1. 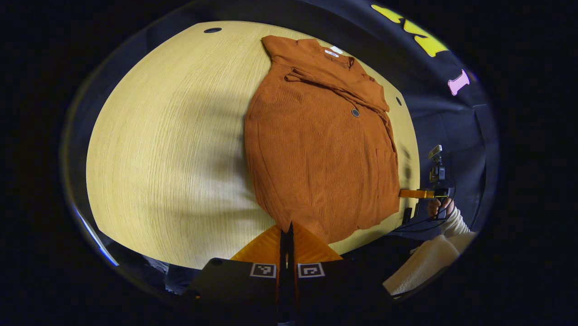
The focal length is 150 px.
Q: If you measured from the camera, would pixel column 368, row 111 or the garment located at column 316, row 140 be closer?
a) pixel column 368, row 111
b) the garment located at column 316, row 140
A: b
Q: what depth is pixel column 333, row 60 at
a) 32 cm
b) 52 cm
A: a
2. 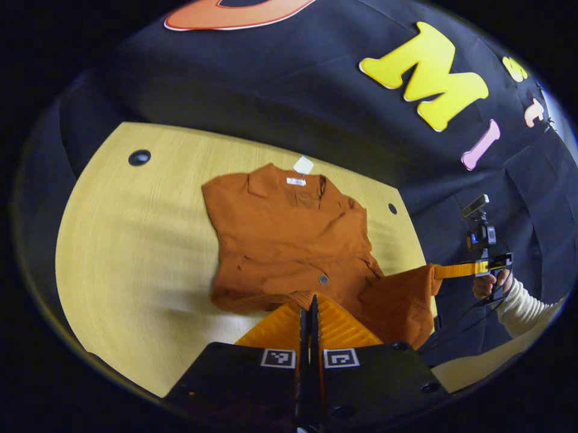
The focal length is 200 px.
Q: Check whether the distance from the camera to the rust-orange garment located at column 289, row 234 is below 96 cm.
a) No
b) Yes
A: b
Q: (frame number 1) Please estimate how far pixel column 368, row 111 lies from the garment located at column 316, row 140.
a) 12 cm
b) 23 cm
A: b
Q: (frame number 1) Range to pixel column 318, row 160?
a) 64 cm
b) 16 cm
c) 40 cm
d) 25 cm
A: d
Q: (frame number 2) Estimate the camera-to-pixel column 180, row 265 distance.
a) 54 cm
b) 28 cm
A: b
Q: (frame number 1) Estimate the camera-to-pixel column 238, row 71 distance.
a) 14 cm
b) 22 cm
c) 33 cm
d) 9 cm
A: b
